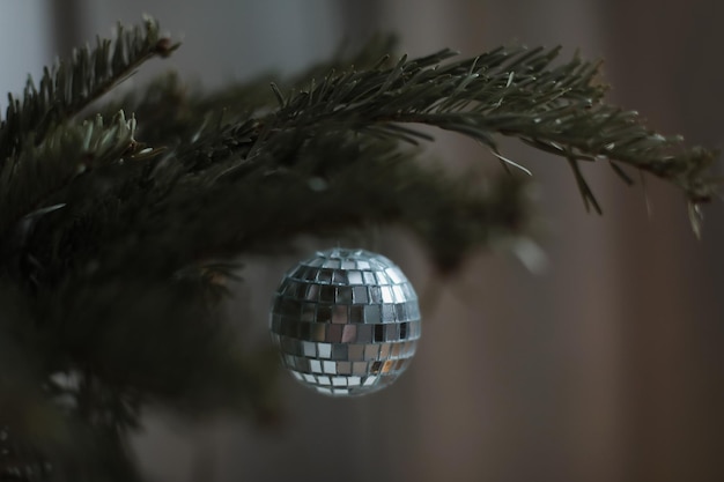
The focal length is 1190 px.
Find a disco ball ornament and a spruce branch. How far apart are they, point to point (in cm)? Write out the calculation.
Disco ball ornament: pixel (345, 321), depth ≈ 40.2 cm
Spruce branch: pixel (502, 111), depth ≈ 37.0 cm
Difference across the image ≈ 8.3 cm
Depth difference = 40.2 − 37.0 = 3.2 cm
Straight-line distance = √(difference across the image² + depth difference²) = √(8.3² + 3.2²) = 8.9 cm
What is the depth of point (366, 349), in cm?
40.3
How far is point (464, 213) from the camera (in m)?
0.538
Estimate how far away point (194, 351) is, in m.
0.397
